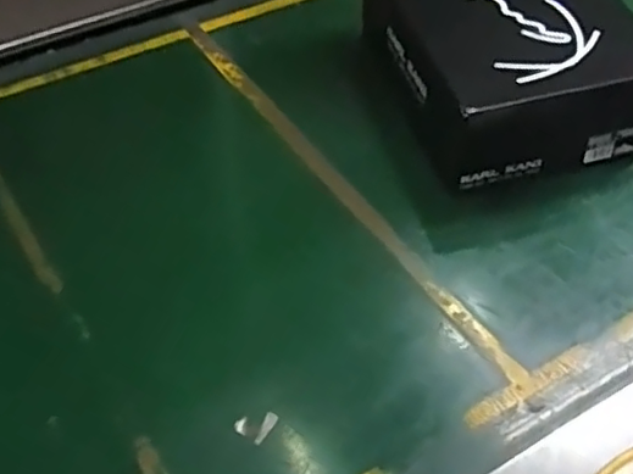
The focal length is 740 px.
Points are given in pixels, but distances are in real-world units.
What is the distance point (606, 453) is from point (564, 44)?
42.3 cm

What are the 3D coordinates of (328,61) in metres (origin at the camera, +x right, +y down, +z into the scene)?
(0.018, -0.216, 0.940)

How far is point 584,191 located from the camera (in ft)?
2.50

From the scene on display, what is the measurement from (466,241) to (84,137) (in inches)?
20.13

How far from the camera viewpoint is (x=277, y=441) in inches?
23.10

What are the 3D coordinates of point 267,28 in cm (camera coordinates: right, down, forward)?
(-6.0, -26.8, 99.3)

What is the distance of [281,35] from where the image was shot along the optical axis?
0.98m

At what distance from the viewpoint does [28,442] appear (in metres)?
0.60

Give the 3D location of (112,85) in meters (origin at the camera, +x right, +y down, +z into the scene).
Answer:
(-0.253, -0.187, 0.967)

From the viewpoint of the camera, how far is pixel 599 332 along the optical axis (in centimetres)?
64.3

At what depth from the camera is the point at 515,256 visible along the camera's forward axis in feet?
2.35

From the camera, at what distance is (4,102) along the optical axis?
909 millimetres

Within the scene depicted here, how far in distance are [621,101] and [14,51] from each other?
0.71m

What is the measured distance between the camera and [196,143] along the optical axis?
3.432ft

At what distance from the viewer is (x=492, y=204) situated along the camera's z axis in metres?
0.75

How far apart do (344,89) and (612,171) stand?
1.063ft
